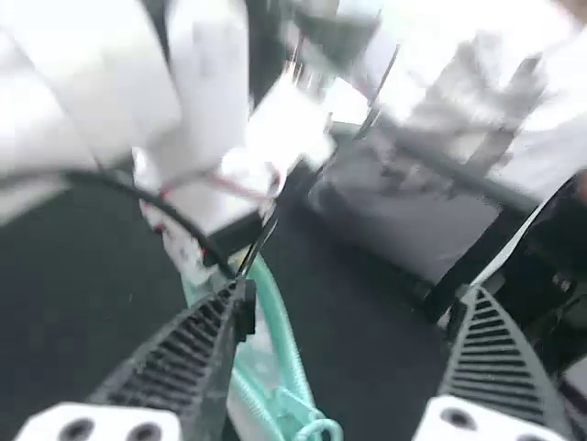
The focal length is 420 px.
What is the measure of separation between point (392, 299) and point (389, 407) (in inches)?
5.68

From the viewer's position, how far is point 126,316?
0.375m

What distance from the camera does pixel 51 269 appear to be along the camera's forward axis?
1.260ft

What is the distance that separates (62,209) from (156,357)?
1.335 feet

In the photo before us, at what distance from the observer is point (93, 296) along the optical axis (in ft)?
1.241

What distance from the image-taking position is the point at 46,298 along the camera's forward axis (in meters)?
0.362

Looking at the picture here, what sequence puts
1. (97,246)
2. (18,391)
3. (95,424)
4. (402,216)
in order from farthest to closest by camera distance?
(402,216), (97,246), (18,391), (95,424)

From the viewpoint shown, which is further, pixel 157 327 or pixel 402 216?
pixel 402 216

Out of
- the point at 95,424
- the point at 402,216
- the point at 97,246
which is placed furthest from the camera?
the point at 402,216

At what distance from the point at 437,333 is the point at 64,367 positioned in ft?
1.319

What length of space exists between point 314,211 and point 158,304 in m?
0.277

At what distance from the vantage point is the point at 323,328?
0.452m

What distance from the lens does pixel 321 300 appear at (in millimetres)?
481

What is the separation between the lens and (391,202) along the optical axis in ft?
1.893

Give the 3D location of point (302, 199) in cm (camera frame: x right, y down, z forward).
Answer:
(2.1, -2.1, 61.3)

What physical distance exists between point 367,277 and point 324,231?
86mm

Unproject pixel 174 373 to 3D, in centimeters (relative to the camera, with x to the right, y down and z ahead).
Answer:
(-2.4, 3.3, 8.7)

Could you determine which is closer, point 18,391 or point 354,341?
point 18,391

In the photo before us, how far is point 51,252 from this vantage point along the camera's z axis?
39.7cm

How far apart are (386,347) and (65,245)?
1.153 feet

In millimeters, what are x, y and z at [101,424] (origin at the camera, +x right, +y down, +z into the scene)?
(-32, 36, 71)

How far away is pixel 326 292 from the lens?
1.619 feet

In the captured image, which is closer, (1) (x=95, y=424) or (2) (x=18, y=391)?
(1) (x=95, y=424)
